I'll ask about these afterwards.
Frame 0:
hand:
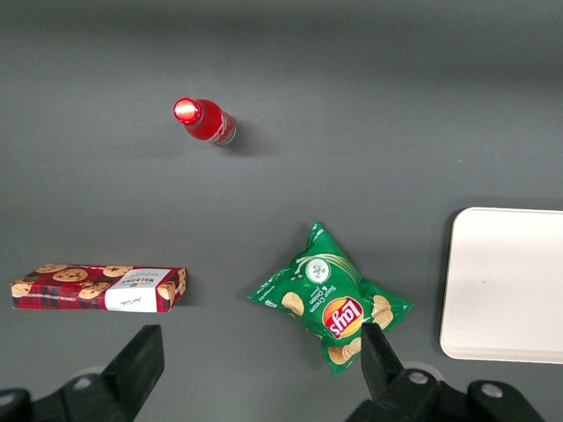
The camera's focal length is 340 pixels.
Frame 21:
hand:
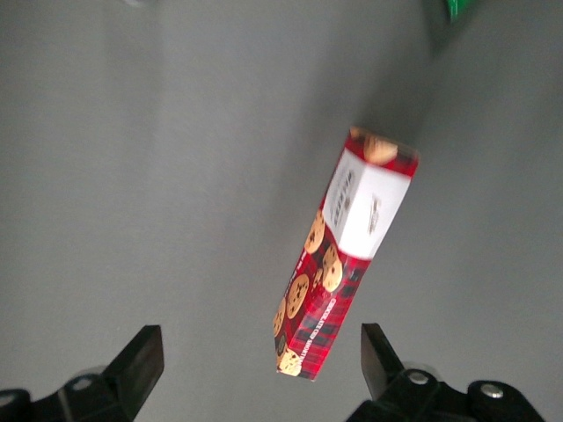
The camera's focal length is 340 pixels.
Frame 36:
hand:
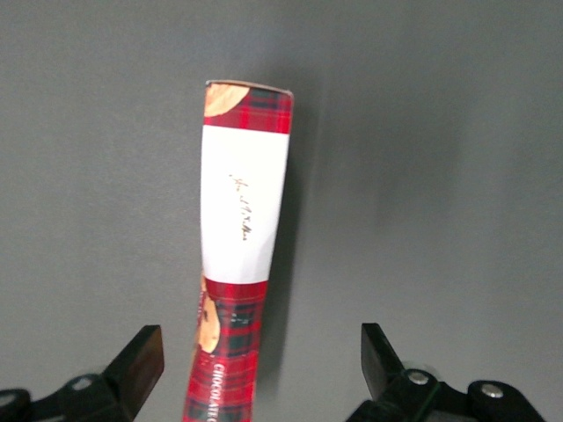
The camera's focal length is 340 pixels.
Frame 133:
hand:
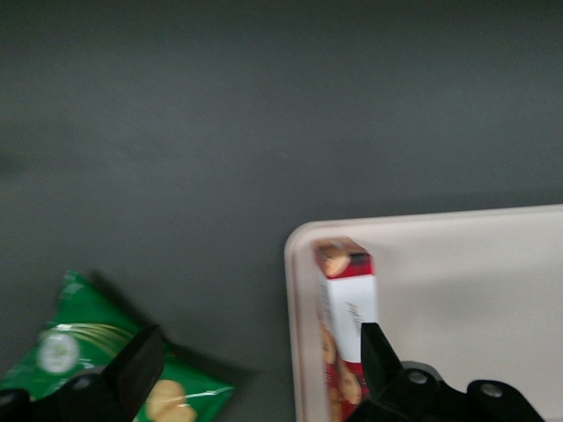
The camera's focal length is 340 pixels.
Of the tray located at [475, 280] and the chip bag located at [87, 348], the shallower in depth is the chip bag.
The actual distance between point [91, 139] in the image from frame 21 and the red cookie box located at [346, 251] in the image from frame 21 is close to 27.7 cm.
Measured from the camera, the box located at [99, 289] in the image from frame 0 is 50.6 cm away.
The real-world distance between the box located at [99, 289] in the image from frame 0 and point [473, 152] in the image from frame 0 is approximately 62.7 cm.
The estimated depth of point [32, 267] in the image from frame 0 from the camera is 58.8 cm.
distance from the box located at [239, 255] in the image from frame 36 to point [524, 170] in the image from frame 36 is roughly 22.2 cm
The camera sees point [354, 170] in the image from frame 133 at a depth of 35.6 cm.
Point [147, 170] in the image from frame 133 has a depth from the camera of 34.9 cm.
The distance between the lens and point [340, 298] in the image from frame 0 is 51.6 cm.
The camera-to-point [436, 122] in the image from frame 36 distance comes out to 23.9 cm.
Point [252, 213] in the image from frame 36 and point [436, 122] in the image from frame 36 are 15.6 cm apart.
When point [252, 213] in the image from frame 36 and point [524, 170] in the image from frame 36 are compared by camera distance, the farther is point [524, 170] in the image from frame 36.
